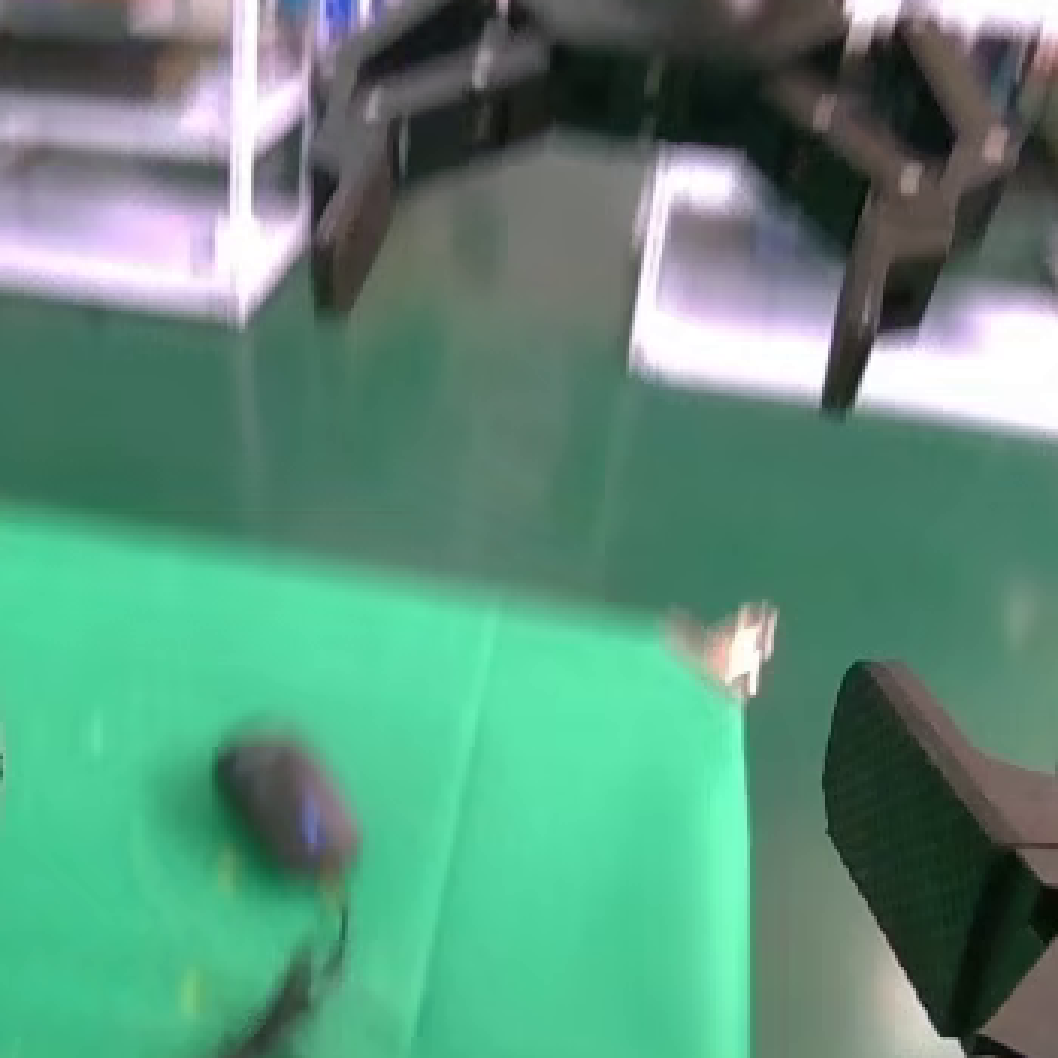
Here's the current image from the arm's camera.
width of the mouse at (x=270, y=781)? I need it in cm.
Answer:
roughly 4.5 cm
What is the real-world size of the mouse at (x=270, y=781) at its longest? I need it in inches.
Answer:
roughly 3.1 in
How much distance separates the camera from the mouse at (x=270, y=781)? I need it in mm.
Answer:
roughly 588 mm
